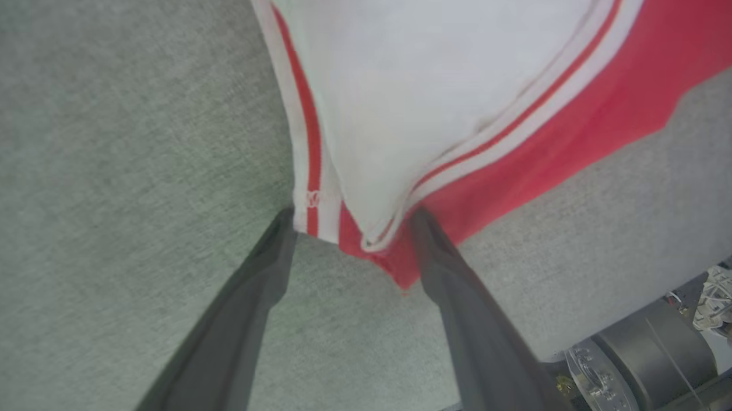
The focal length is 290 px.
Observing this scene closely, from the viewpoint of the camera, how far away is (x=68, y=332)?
4.31 inches

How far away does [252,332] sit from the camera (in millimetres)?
70

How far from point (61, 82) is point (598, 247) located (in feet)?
0.690

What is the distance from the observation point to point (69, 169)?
0.287 ft

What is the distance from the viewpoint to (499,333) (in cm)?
6.1

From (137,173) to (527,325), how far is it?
7.04 inches

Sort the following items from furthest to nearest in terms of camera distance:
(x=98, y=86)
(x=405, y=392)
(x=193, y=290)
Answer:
(x=405, y=392), (x=193, y=290), (x=98, y=86)

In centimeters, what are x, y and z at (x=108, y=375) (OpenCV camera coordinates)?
(-11.2, 7.5, 12.0)

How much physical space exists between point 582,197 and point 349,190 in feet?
0.311

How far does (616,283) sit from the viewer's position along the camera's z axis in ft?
0.464

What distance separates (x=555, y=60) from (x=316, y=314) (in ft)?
0.418

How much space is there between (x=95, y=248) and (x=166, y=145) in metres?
0.049

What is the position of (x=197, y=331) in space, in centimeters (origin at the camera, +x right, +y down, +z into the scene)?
(-3.7, 2.8, 6.2)

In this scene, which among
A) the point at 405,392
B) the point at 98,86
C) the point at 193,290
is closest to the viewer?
the point at 98,86

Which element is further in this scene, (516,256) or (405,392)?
(405,392)

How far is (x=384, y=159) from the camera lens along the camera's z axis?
0.096 meters

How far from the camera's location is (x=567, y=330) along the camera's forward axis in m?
0.152

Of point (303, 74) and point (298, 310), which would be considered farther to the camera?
point (298, 310)

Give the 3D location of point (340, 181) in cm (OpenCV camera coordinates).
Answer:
(-0.8, -0.8, 9.7)

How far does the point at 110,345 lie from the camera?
114 mm

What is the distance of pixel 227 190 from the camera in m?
0.095

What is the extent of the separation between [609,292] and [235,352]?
176 millimetres
